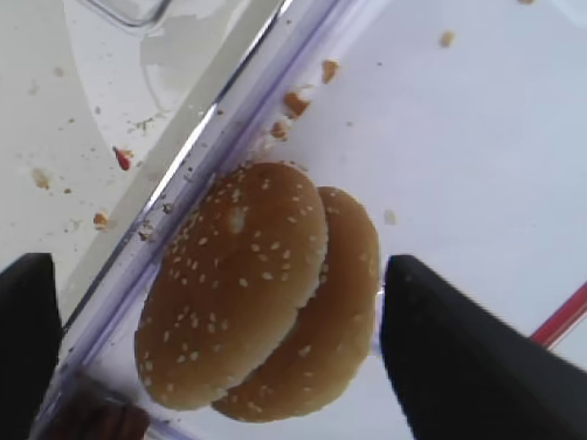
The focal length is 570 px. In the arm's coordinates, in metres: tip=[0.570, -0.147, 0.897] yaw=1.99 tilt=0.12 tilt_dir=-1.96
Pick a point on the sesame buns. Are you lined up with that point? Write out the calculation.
Sesame buns: at (259, 289)
Going straight down, the gripper lands at: (237, 171)
Error right in the picture ≈ 0.008 m
Error up in the picture ≈ -0.019 m
Picture right, in the arm's axes = (cos(yaw), sin(yaw)) = (cos(1.99), sin(1.99)) = (-0.407, 0.913)
Picture up, in the arm's axes = (-sin(yaw), cos(yaw)) = (-0.913, -0.407)
Move = error right · picture right + error up · picture up = 0.008 · (-0.407, 0.913) + (-0.019) · (-0.913, -0.407) = (0.014, 0.015) m
Target = tip + move = (0.570, -0.147) + (0.014, 0.015) = (0.584, -0.132) m
Length of the move = √(0.014² + 0.015²) = 0.021 m
Lined up (within 0.02 m)? 0.021 ≥ 0.02, so no
